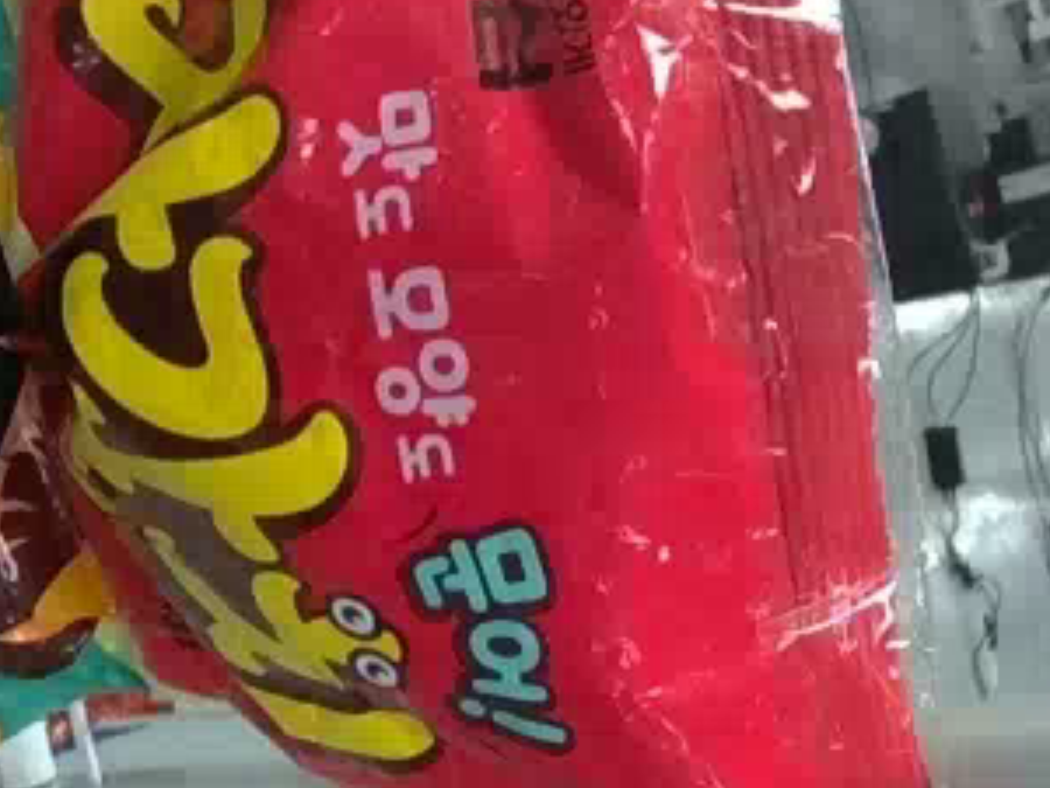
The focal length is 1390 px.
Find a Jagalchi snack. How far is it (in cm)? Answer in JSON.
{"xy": [446, 159], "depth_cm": 14.8}
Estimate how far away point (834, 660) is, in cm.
14.9
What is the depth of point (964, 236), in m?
3.696
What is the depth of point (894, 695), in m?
0.150
